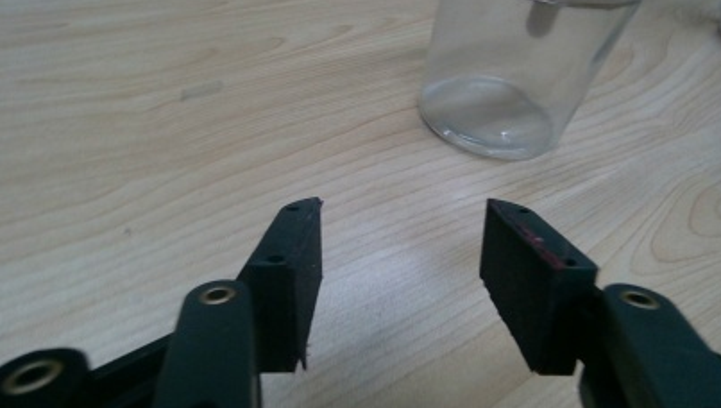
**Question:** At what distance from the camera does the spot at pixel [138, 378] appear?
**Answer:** 0.062 m

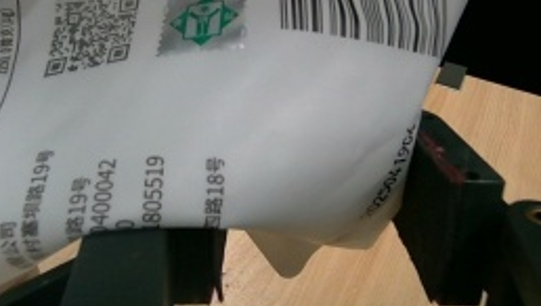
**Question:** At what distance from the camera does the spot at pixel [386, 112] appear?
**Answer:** 0.076 m

